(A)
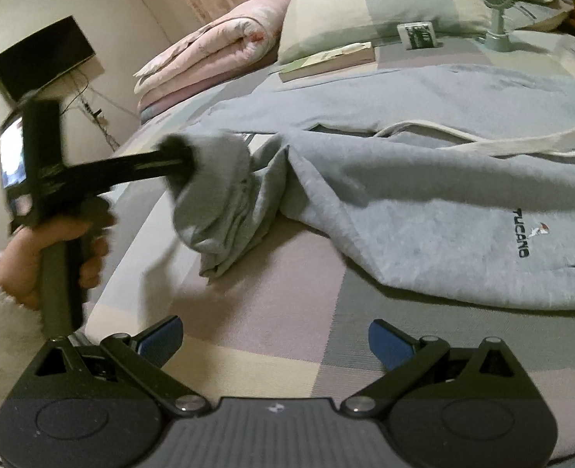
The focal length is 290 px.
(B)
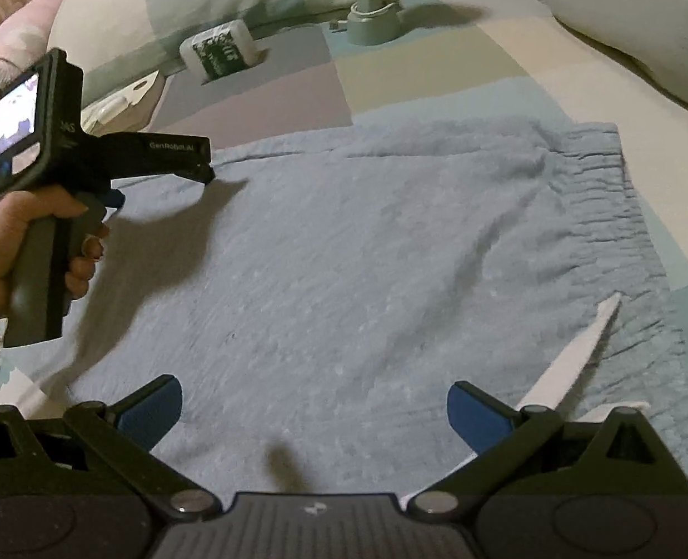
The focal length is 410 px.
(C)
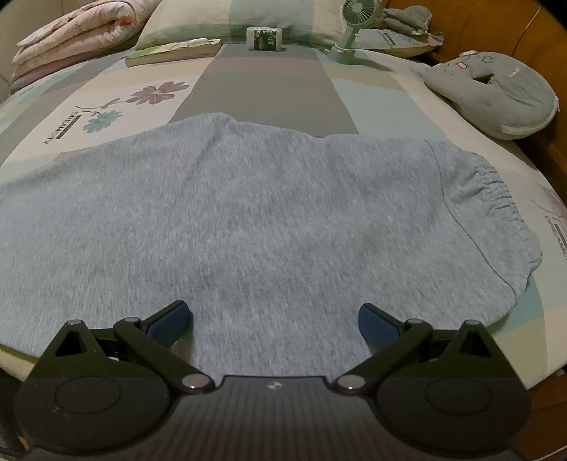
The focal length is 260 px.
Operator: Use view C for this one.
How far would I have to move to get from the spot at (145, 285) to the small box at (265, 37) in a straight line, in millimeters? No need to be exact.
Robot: The small box at (265, 37) lies at a distance from the spot at (145, 285) of about 645 millimetres.
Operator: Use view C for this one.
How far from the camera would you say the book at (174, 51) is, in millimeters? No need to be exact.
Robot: The distance between the camera and the book at (174, 51) comes out to 492 millimetres.
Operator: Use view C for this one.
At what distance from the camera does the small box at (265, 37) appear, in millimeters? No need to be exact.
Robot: The picture puts the small box at (265, 37) at a depth of 507 millimetres.
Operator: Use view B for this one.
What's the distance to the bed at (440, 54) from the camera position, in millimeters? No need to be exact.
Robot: The bed at (440, 54) appears at a camera distance of 375 millimetres.
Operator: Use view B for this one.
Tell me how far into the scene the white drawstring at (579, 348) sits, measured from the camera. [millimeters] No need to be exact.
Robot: The white drawstring at (579, 348) lies at roughly 149 millimetres from the camera.
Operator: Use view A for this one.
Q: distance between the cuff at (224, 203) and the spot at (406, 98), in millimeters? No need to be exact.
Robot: The spot at (406, 98) lies at a distance from the cuff at (224, 203) of about 308 millimetres.
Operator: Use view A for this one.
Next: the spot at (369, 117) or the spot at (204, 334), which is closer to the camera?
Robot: Looking at the spot at (369, 117) and the spot at (204, 334), the camera sits closer to the spot at (204, 334).
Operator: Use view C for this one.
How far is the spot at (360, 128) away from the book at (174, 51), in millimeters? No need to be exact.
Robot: The distance of the spot at (360, 128) from the book at (174, 51) is about 524 millimetres.
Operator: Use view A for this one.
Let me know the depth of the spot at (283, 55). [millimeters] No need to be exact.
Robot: The spot at (283, 55) has a depth from the camera of 809 millimetres.
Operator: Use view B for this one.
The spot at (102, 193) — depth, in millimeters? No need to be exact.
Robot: The spot at (102, 193) has a depth from the camera of 254 millimetres.
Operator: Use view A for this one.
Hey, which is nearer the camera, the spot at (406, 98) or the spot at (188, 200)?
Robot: Weighing the spot at (406, 98) against the spot at (188, 200) for camera distance, the nearer is the spot at (188, 200).
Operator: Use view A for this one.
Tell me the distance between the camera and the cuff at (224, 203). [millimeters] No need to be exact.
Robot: The cuff at (224, 203) sits 237 millimetres from the camera.
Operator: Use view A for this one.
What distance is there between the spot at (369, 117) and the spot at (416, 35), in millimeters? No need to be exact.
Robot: The Euclidean distance from the spot at (369, 117) to the spot at (416, 35) measures 390 millimetres.
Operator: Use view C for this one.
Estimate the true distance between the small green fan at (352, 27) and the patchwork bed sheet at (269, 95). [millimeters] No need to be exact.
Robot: A string stretched from the small green fan at (352, 27) to the patchwork bed sheet at (269, 95) would measure 368 millimetres.
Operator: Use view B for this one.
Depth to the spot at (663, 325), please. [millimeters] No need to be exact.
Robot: The estimated depth of the spot at (663, 325) from the camera is 139 millimetres.
